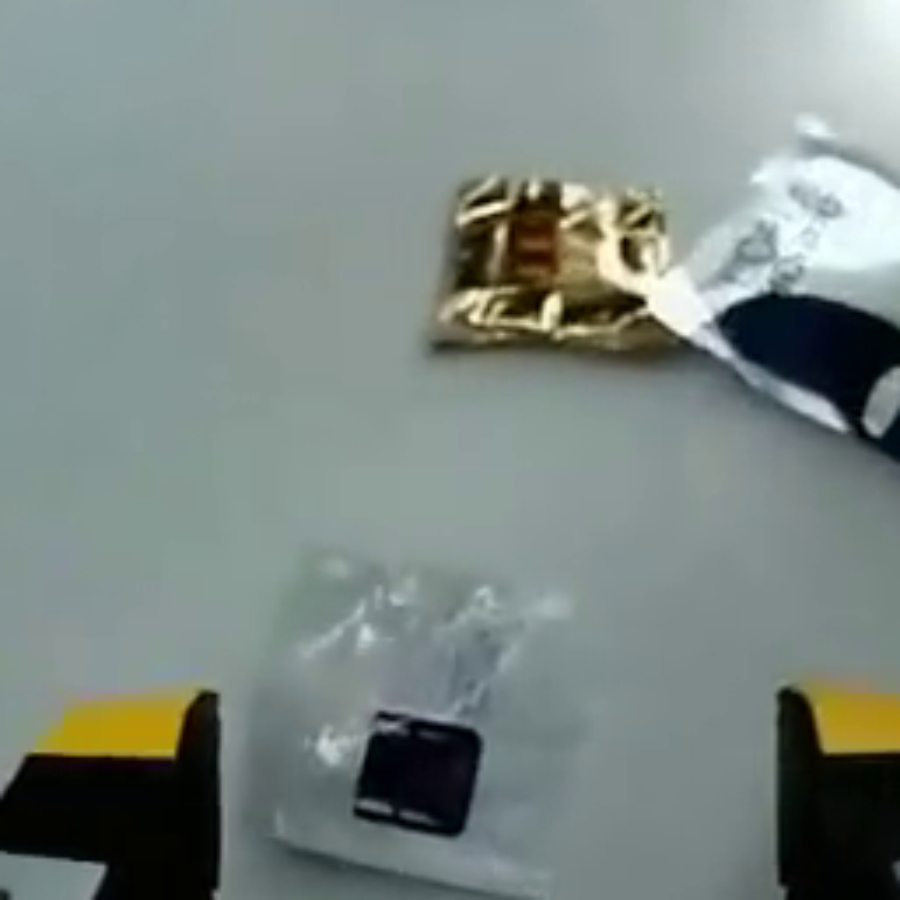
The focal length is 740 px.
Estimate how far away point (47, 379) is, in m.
0.189
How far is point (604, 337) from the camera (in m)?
0.184
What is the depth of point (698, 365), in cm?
17.9
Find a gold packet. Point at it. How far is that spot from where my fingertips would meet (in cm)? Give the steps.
Where the fingertips would meet: pixel (456, 664), depth ~ 12.4 cm
Gold packet: pixel (551, 267), depth ~ 19.9 cm
Ahead = object depth - fingertip depth = 19.9 - 12.4 = 7.5 cm
Right of the fingertips ~ 2.4 cm
Down from the fingertips ~ -8.0 cm
Total distance = sqrt(ahead**2 + right**2 + down**2) = sqrt(7.5**2 + 2.4**2 + (-8.0)**2) = 11.2 cm
